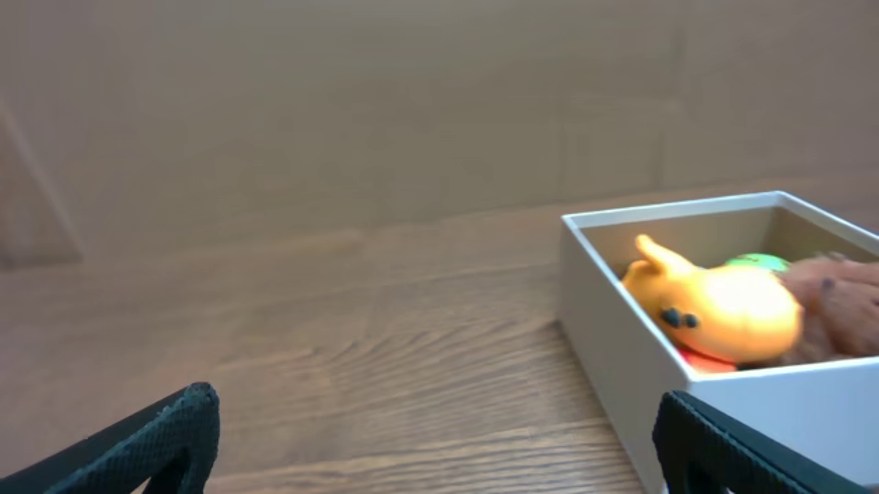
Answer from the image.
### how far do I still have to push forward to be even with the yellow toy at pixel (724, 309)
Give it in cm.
~14.1 centimeters

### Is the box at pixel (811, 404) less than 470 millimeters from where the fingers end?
Yes

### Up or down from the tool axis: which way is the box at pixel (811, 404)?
Down

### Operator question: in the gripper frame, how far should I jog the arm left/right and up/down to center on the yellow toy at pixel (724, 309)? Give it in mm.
162 millimeters to the right and 70 millimeters down

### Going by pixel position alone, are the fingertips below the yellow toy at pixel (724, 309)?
Yes

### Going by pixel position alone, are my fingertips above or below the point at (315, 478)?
Above

